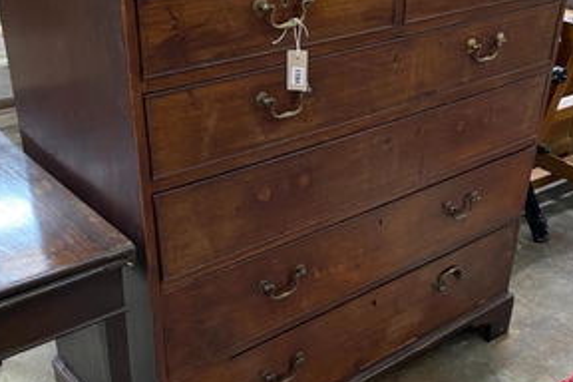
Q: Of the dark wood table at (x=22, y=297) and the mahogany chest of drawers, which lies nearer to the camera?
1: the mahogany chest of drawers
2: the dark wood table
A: 2
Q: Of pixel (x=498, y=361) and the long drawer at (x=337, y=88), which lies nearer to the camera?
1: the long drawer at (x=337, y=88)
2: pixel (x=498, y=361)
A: 1
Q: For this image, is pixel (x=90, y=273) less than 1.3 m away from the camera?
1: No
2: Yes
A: 1
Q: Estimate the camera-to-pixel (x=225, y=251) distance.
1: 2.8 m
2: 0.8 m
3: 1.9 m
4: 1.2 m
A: 3
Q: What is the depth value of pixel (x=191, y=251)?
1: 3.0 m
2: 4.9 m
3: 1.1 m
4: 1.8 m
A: 4
